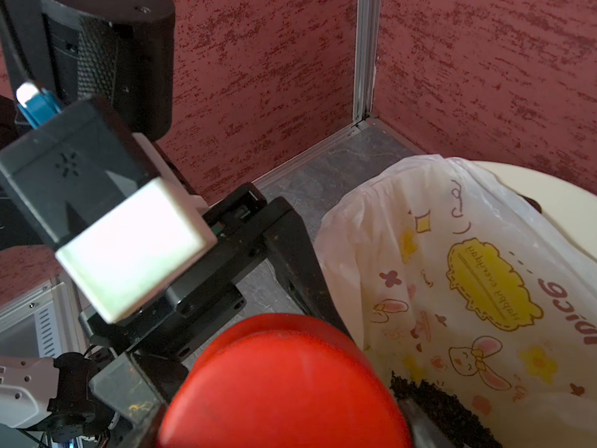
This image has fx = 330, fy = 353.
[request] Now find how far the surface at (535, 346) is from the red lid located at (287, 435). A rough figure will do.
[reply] 15 inches.
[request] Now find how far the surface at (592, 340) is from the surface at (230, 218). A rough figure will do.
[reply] 13 inches.
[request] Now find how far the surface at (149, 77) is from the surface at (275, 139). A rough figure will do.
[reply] 25 inches.
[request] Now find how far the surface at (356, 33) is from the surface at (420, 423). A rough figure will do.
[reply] 31 inches.
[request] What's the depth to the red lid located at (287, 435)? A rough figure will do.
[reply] 3 inches.
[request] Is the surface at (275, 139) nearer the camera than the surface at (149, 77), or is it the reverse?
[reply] The surface at (149, 77).
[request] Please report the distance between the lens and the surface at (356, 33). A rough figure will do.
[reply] 29 inches.
